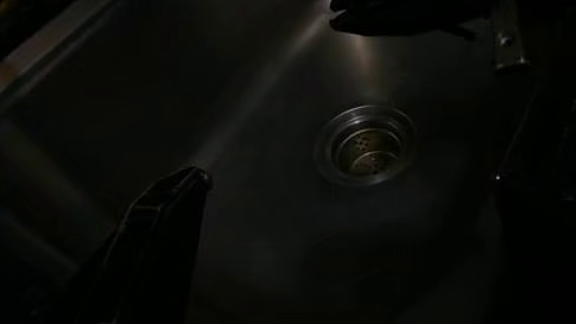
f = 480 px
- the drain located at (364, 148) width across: 10.3cm
